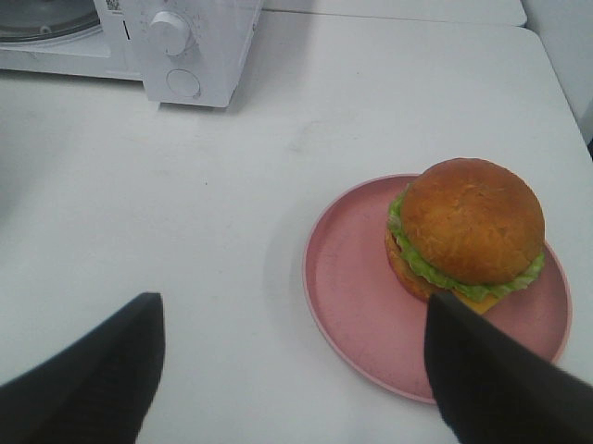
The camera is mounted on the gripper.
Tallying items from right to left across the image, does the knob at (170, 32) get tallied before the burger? No
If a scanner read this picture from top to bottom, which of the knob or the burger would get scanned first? The knob
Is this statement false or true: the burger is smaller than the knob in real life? False
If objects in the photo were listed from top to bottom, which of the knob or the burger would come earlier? The knob
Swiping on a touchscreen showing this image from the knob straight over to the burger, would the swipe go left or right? Right
